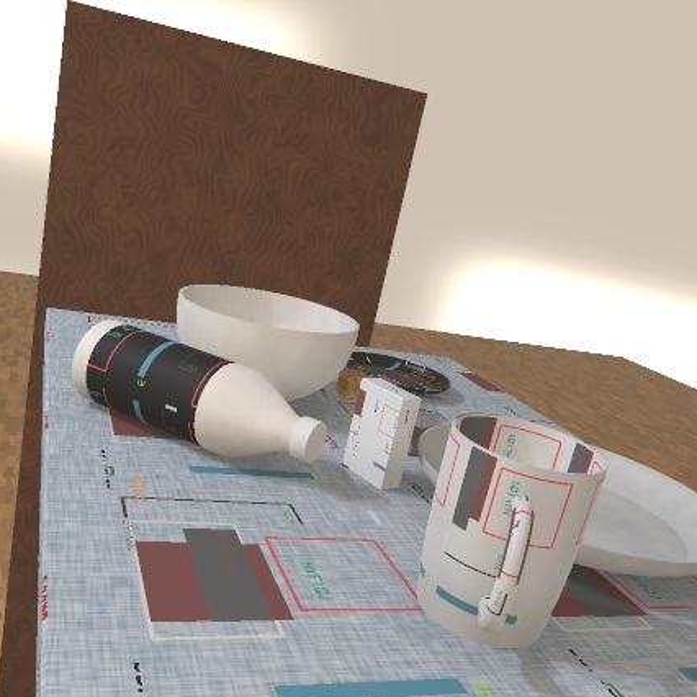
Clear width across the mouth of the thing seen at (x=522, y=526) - 3.1 in
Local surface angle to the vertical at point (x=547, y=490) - 0 degrees
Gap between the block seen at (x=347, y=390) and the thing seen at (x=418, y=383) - 0.6 in
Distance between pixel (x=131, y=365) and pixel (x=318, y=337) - 6.3 in
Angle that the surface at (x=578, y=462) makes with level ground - 90 degrees
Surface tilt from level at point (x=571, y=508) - 89 degrees
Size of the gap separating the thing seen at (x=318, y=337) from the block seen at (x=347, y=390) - 1.1 in
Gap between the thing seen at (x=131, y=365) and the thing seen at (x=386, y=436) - 1.6 in
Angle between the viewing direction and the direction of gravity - 78 degrees
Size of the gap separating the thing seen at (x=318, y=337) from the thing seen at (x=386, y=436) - 3.1 in
